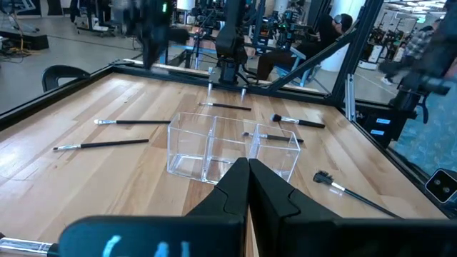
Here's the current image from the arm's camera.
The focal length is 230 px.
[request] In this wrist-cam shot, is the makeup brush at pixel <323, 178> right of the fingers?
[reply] Yes
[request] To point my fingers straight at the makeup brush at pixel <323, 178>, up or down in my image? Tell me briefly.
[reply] Nudge it down.
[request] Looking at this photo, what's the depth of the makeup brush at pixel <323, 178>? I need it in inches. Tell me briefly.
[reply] The makeup brush at pixel <323, 178> sits about 15.3 in away.
